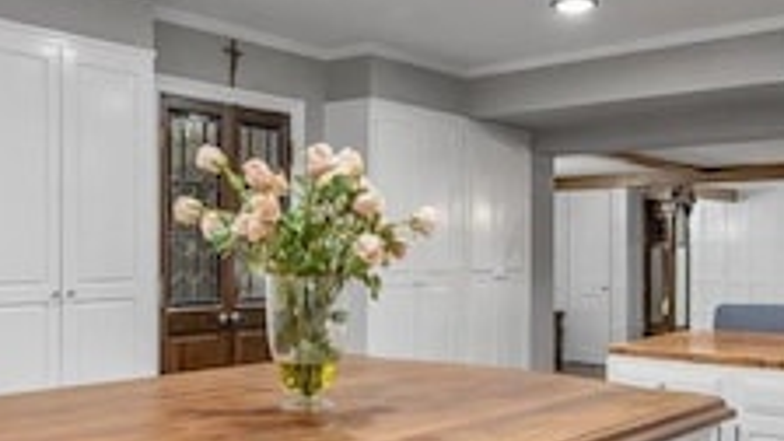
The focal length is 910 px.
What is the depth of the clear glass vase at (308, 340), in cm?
189.5
